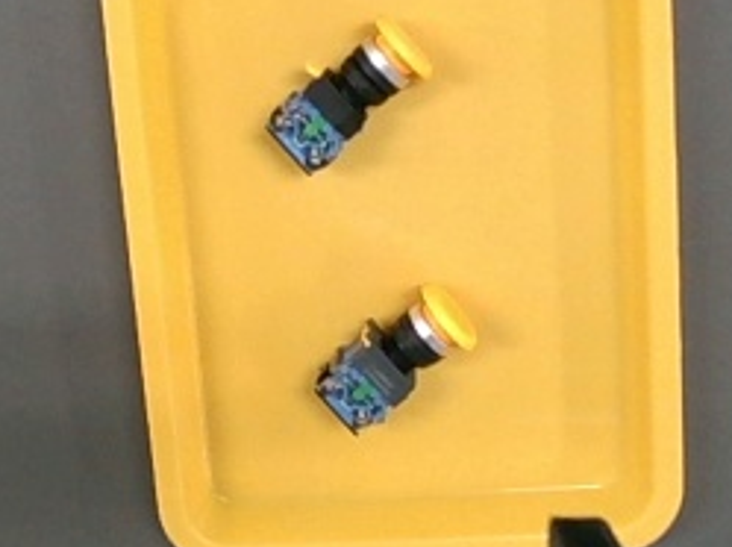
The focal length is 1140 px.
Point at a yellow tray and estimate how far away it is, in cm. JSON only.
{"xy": [510, 180], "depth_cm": 57.1}
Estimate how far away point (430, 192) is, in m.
0.576
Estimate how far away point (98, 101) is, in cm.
58.5
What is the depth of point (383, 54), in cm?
53.1
